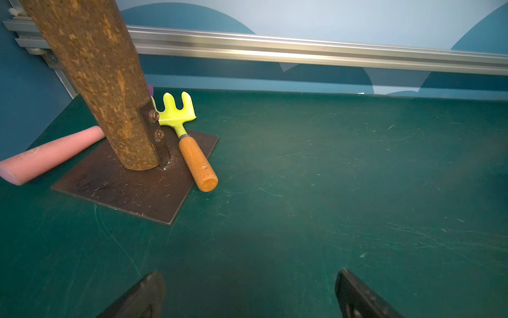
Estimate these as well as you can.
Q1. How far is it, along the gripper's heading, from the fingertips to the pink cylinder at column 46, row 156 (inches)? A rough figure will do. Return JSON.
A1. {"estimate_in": 5}

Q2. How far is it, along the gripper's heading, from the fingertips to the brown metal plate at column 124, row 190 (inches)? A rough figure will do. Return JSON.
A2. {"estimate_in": 4}

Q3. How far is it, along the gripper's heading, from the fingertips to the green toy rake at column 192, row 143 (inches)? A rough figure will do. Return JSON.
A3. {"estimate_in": 6}

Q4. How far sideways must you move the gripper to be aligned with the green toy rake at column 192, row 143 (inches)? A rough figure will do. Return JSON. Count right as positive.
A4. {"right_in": -3}

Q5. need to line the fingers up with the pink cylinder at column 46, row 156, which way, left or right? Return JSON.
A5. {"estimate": "left"}

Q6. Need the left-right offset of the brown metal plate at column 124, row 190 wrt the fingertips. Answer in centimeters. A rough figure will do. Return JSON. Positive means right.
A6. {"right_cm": -15}

